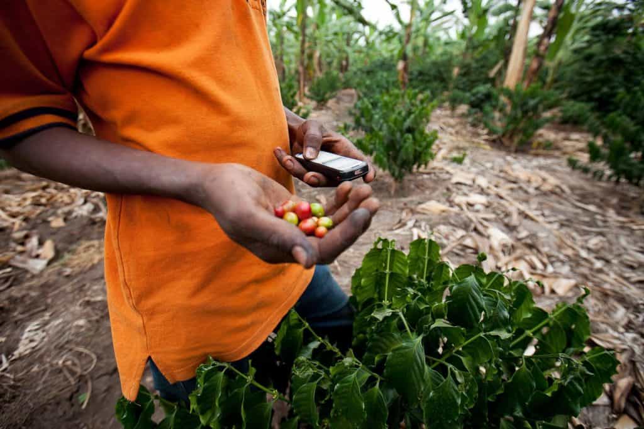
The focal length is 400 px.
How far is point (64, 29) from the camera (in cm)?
37.2
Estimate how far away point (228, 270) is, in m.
0.47
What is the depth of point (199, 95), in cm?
42.4
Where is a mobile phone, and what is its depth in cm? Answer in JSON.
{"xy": [334, 166], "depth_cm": 50.7}
